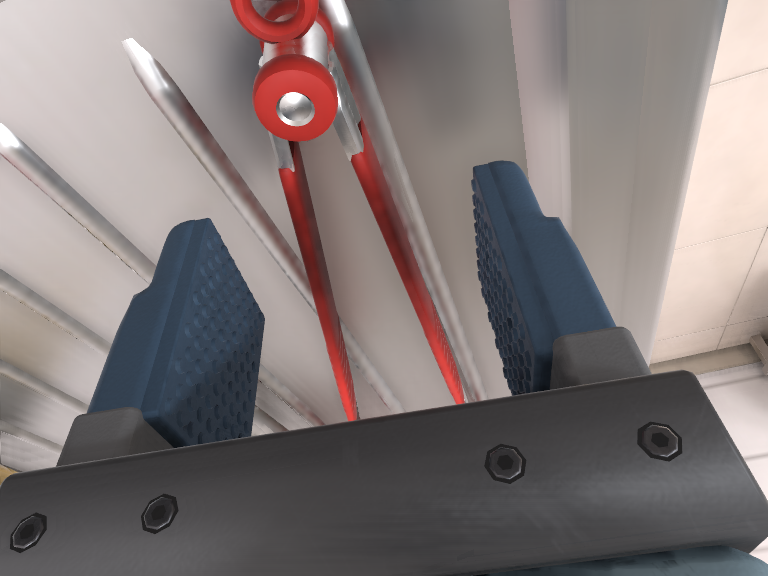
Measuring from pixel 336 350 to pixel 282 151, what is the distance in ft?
0.272

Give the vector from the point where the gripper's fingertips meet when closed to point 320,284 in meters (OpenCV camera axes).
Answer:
(-0.011, 0.008, 0.017)

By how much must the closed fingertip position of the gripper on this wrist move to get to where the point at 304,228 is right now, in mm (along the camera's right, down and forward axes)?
(-13, -5, -2)

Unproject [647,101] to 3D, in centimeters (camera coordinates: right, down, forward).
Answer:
(6.7, -4.8, 13.2)

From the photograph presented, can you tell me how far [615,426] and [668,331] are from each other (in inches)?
89.52

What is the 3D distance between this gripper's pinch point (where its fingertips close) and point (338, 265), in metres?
0.051

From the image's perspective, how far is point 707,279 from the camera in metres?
1.783

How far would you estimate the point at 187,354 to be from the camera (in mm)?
97

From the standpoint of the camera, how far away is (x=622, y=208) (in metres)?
0.162

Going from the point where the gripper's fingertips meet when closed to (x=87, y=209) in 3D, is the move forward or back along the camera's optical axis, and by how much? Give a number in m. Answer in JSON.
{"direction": "forward", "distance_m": 0.019}

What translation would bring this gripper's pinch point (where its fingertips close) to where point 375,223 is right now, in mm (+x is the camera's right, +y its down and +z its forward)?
(4, -11, 36)

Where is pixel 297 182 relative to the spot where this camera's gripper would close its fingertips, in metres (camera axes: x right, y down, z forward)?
(-0.013, -0.015, -0.012)

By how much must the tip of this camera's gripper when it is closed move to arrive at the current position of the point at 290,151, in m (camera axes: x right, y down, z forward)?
(-0.013, -0.020, -0.018)

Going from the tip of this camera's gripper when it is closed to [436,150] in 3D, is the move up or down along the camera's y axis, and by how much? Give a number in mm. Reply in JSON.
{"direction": "up", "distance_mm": 30}

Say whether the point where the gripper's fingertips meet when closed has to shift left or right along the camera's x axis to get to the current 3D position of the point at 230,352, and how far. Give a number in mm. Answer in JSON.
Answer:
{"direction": "left", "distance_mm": 28}

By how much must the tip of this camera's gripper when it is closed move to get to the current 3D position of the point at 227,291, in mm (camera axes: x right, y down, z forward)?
(-30, 10, -10)

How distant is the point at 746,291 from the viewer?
6.116 ft

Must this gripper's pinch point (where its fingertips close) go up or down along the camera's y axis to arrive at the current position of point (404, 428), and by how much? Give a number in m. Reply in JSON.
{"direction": "down", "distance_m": 0.028}

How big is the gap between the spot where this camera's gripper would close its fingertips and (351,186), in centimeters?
3.1
